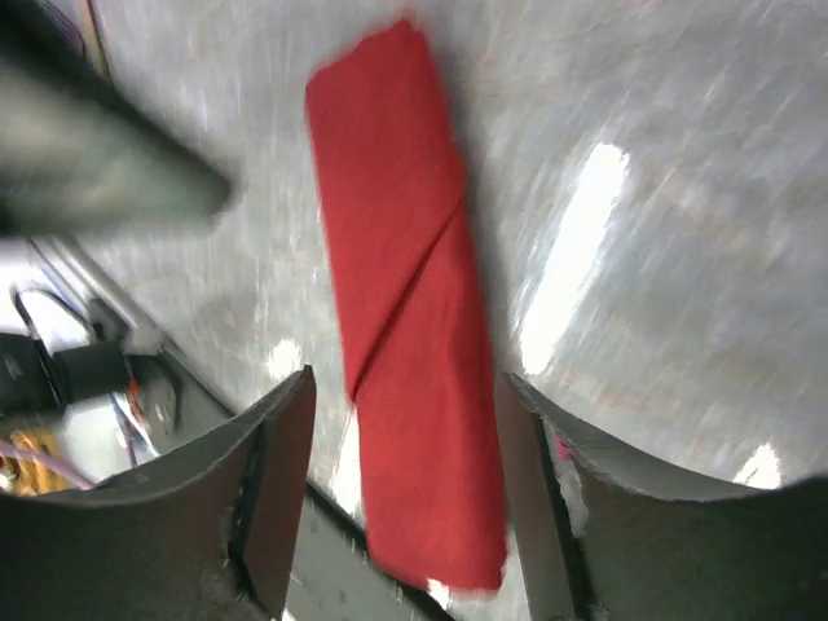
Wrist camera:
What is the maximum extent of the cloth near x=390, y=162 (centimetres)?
26.2 centimeters

